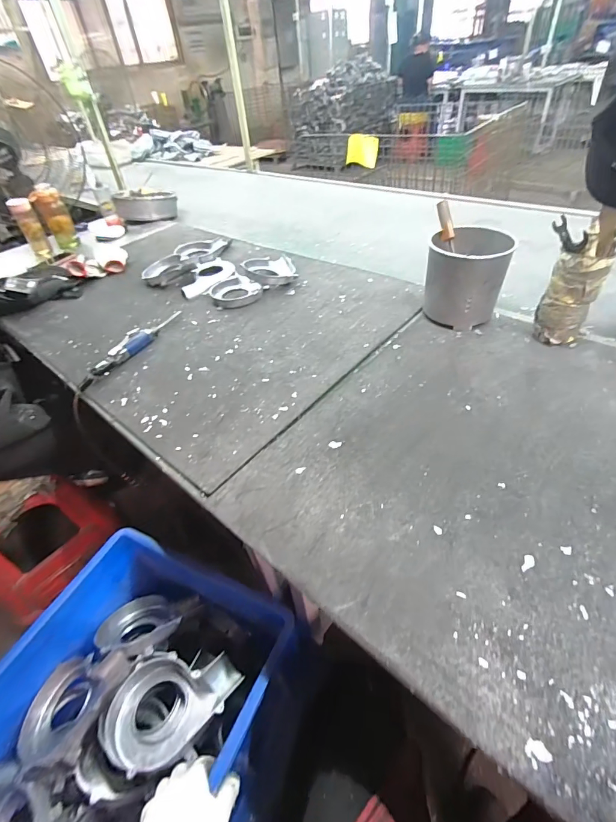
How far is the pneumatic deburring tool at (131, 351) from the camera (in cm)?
94.9
